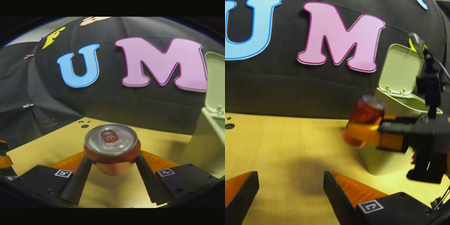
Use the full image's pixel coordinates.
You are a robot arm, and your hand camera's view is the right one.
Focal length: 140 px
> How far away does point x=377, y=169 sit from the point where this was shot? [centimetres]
It's 45.2 centimetres away.
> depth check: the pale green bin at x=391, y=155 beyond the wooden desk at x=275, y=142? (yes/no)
no
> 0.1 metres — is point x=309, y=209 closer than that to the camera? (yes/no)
no
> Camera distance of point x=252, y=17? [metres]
Depth: 0.333 metres.
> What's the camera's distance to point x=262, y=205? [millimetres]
Estimated at 248 millimetres.
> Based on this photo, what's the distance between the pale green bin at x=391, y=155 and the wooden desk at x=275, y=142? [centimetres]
The distance is about 42.6 centimetres.
